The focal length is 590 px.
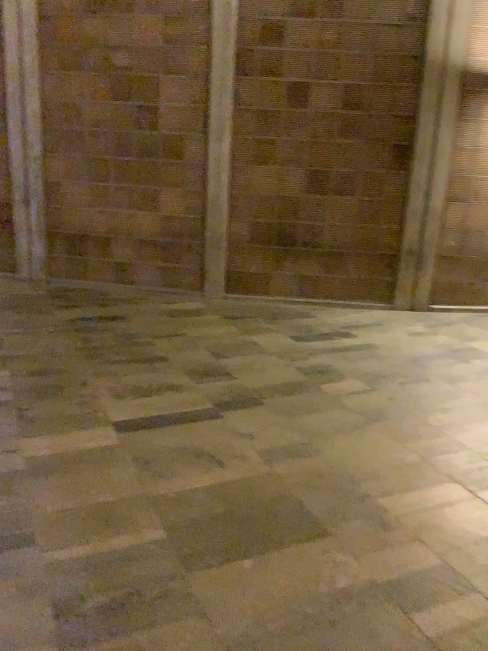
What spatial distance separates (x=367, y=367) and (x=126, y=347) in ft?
5.73

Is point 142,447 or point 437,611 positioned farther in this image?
point 142,447

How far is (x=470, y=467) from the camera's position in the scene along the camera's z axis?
2862mm

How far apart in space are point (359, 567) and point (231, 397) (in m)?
1.59

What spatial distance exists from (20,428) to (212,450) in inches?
39.8

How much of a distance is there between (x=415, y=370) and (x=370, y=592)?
2.36 metres

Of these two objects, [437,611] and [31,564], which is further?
[31,564]

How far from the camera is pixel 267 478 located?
8.85ft

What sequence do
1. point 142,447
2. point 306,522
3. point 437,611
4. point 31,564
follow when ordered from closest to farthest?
point 437,611 < point 31,564 < point 306,522 < point 142,447

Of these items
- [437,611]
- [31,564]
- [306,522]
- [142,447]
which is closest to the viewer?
[437,611]

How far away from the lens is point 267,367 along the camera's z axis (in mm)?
4094

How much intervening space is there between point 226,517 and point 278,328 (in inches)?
104

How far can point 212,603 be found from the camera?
1.94 metres

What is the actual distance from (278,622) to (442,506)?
39.4 inches

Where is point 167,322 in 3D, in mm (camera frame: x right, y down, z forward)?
(-635, -21, 4939)

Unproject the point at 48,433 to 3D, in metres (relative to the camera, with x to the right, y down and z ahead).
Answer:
(-1.00, 0.55, 3.02)

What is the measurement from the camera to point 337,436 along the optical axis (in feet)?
10.3

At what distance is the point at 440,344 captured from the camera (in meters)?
4.73

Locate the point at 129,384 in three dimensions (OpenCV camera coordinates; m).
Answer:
(-0.72, 0.37, 3.71)

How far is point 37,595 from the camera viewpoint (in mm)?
1930

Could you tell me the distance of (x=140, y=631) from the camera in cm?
181

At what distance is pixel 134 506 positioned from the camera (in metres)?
2.44
